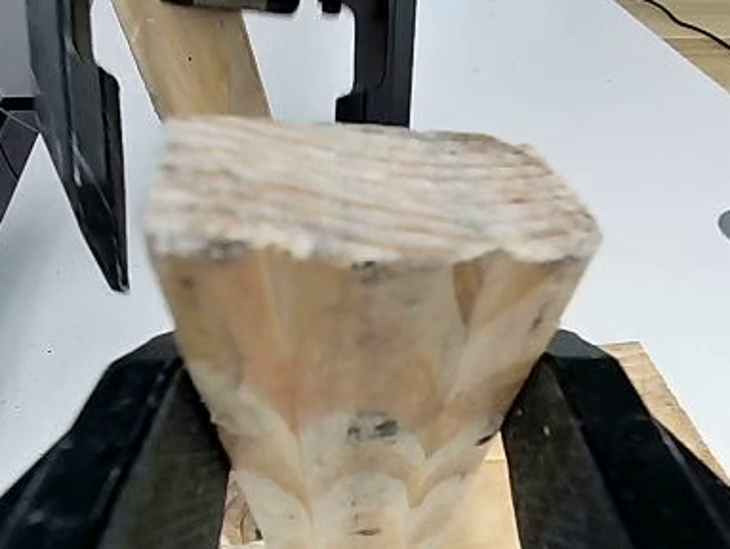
Q: What distance separates pixel (376, 294) from pixel (391, 14)?
A) 0.298 m
B) 0.146 m
A: B
Q: Depth reading at pixel (397, 307)?
A) 0.093 m
B) 0.219 m
C) 0.143 m
D) 0.061 m
A: D
Q: Tell me the distance from the camera to pixel (406, 204).
A) 0.148 m
B) 0.097 m
C) 0.042 m
D) 0.064 m
A: D
Q: Say the depth of pixel (391, 14).
A) 0.107 m
B) 0.306 m
C) 0.181 m
A: C
Q: Which is closer: pixel (75, 65), pixel (56, 254)?
A) pixel (56, 254)
B) pixel (75, 65)
A: B
